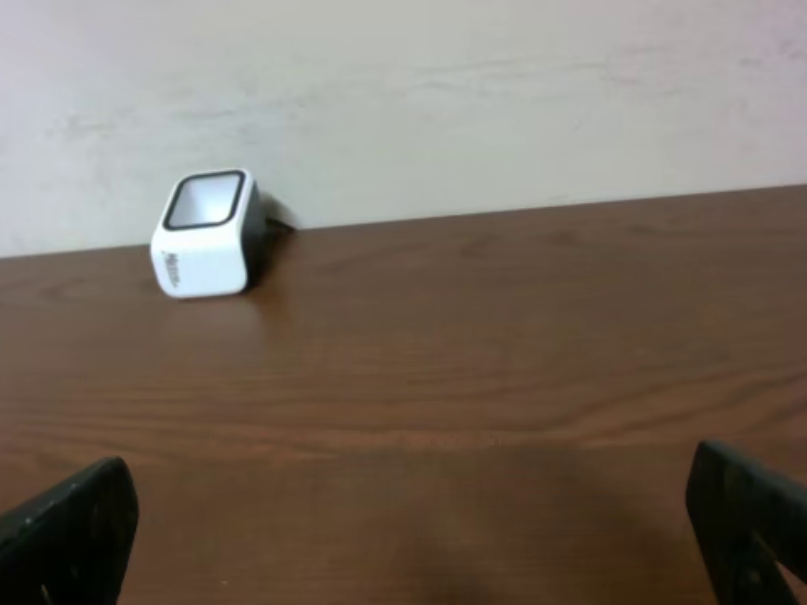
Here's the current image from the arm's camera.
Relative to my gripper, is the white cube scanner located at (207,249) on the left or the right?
left
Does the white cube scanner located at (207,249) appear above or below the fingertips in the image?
above
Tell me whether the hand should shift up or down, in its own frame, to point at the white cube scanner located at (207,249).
down
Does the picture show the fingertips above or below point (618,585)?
above
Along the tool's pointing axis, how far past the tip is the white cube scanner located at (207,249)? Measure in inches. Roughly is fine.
15
